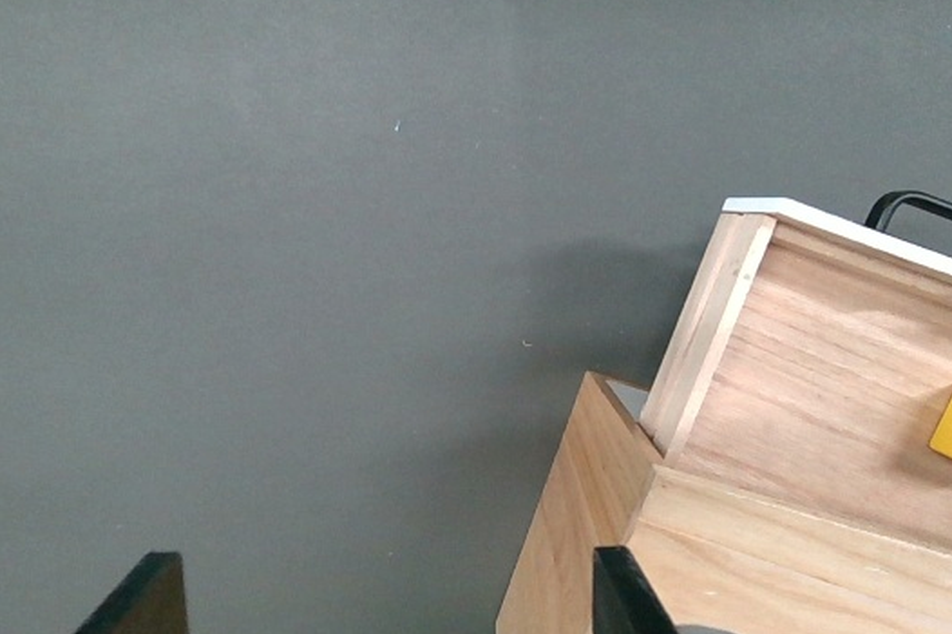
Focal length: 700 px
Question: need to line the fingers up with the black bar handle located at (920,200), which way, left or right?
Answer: Easy: right.

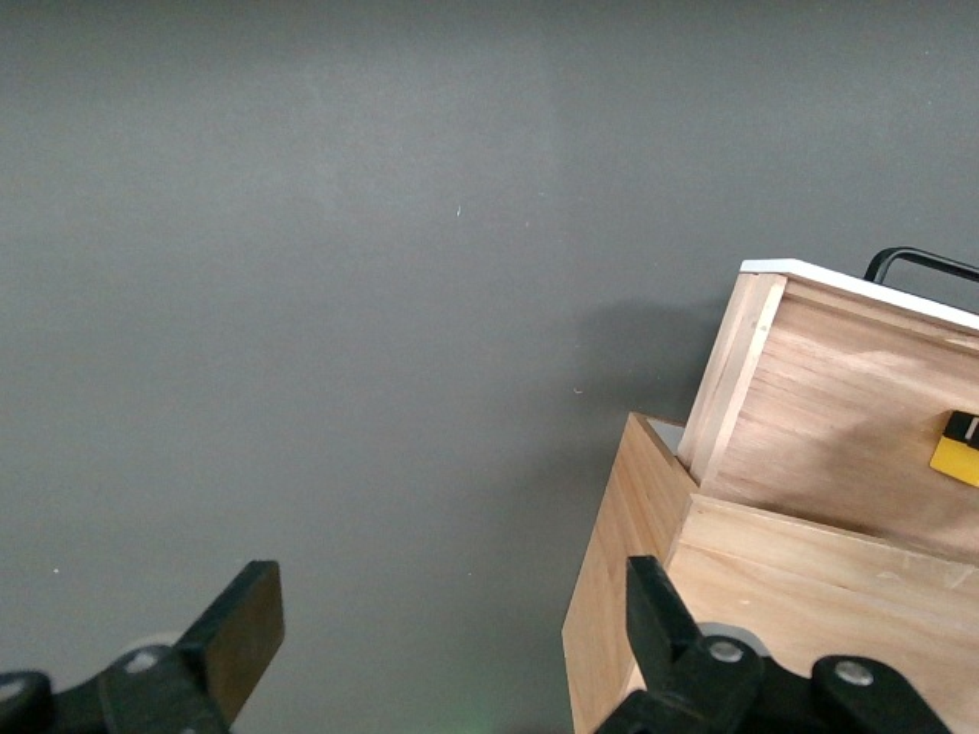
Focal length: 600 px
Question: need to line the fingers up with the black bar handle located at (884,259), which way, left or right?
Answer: Easy: right.

